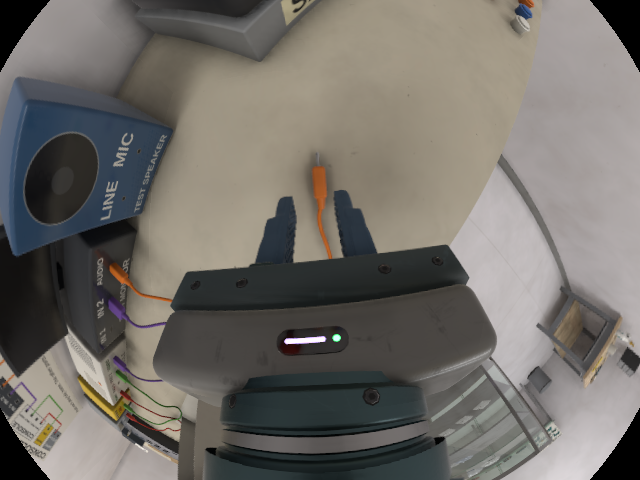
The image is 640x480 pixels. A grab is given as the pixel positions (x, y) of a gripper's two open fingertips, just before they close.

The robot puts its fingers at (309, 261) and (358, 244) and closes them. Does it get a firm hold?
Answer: No

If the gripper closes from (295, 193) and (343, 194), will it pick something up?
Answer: Yes

